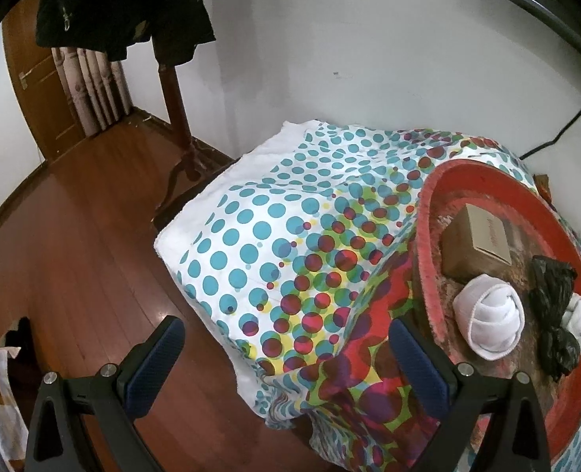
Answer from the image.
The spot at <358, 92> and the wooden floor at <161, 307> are 0.895 m apart.
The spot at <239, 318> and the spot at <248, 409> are 0.508 m apart.
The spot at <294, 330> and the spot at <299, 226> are 0.132 m apart.
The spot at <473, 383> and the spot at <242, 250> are 0.287 m apart.
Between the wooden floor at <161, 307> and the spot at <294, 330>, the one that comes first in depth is the spot at <294, 330>.
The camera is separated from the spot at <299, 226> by 0.316 m.
